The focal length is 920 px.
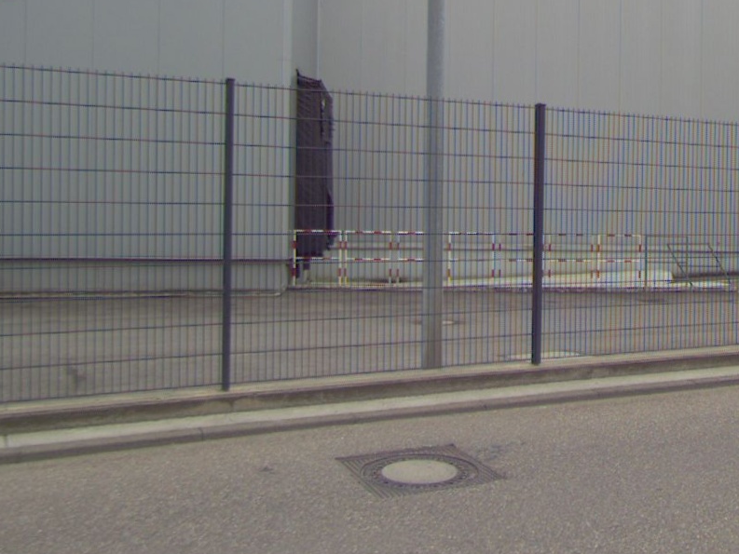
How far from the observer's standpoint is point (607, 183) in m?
23.0

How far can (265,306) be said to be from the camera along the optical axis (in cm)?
1445

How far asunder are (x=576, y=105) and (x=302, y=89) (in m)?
8.03

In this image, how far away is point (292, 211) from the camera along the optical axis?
60.3ft

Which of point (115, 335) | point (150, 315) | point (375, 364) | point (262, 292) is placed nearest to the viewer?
point (375, 364)

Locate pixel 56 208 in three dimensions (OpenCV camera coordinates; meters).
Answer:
(-5.34, -1.21, 17.31)

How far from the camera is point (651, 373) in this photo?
293 inches

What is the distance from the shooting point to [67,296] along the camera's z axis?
16.3m

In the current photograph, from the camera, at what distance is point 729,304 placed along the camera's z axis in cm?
1296

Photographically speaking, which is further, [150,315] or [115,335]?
[150,315]

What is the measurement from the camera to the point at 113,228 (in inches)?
681

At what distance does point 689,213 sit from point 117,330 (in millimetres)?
16193

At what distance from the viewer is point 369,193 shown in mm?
23143

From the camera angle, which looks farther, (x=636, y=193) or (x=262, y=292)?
(x=636, y=193)

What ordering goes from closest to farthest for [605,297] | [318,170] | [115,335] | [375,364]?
1. [375,364]
2. [115,335]
3. [605,297]
4. [318,170]

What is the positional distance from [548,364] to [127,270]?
11.5m

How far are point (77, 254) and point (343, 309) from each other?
617cm

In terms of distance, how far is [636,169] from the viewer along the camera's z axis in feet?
75.3

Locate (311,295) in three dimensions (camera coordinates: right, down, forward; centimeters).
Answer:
(-89, 29, 1571)

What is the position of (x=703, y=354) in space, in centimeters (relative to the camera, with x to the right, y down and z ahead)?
(305, 70, 807)

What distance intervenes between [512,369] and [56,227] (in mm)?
11966

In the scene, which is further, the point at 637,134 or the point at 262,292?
the point at 637,134

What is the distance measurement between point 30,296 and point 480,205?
35.8 feet
